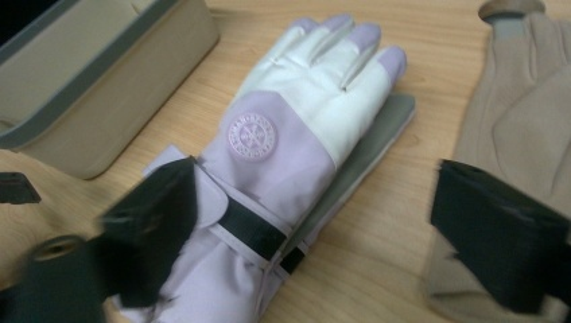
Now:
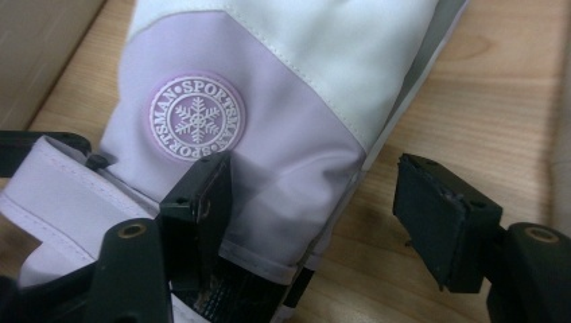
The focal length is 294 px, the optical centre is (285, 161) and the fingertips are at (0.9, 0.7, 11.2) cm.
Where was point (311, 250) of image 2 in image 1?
[303, 237]
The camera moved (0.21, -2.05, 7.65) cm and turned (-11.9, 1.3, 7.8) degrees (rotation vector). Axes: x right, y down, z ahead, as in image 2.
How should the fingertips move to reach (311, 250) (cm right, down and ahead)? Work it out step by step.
Same point in image 1: (303, 237)
Lens distortion: small
Without the rotation = (303, 237) rotated by (11.9, -1.3, -7.8) degrees = (302, 172)
Shift in y = 172 - 250 = -78 px
Pixels from centre = 172 - 161 = 11 px
Depth = (focal length * move down - pixels from centre * move ahead) / shift = (294 * (-2.05) - 11 * 7.65) / (-78) = (-602.7 - 84.15) / (-78) = -686.85 / (-78) = 8.8 cm
Right of the camera = (x - centre x) * depth / focal length = (311 - 285) * 8.8 / 294 = 0.8 cm
Down from the camera = (y - centre y) * depth / focal length = (250 - 161) * 8.8 / 294 = 2.7 cm
Offset = (right, down, depth) - fingertips = (0.8, 2.7, 8.8) - (0.9, 0.7, 11.2) = (-0.1, 2.0, -2.4) cm
Would the fingertips close on that exact spot? maybe
